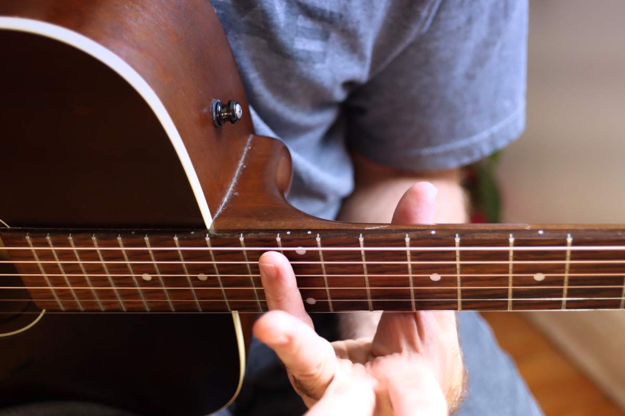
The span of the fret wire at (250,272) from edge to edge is 0.2 centimetres.
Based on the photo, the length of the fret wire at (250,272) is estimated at 5.3 centimetres.
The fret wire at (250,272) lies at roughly 53.8 centimetres from the camera.
